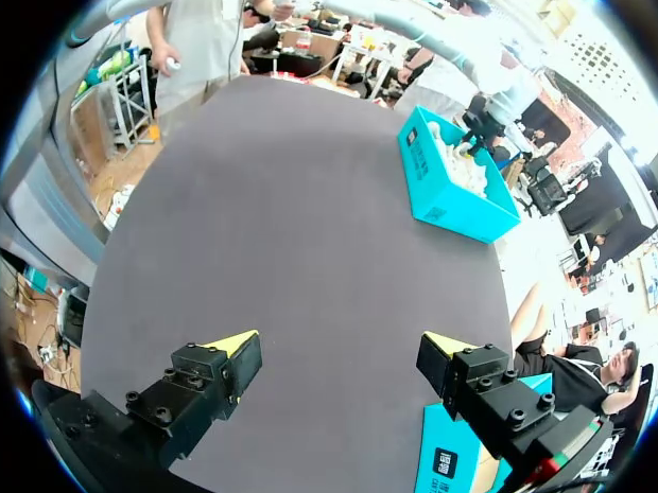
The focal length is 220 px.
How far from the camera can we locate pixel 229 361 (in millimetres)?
75

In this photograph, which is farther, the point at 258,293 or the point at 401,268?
the point at 401,268

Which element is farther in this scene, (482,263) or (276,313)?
(482,263)

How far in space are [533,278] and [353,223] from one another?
166.6cm

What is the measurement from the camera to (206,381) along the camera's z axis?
0.059 meters

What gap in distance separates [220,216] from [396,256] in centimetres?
34.7

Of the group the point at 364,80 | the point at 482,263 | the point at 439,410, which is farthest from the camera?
the point at 364,80

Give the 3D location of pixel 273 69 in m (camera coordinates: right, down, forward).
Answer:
(-0.607, -1.847, 1.735)

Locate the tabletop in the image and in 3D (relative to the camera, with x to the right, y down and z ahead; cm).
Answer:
(283,205), at (-8.7, -7.9, 41.9)

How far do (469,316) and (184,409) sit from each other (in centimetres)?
53.1

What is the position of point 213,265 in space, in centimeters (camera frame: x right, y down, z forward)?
(-18.7, 2.9, 32.8)

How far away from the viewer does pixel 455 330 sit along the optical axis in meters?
0.391

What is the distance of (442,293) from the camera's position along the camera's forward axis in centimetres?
42.3

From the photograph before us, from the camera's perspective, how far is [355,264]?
40.0 cm

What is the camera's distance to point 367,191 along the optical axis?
497 mm

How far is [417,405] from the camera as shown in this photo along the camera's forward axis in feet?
0.982

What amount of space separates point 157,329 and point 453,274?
1.952 ft

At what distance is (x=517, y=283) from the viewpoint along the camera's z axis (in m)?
1.100
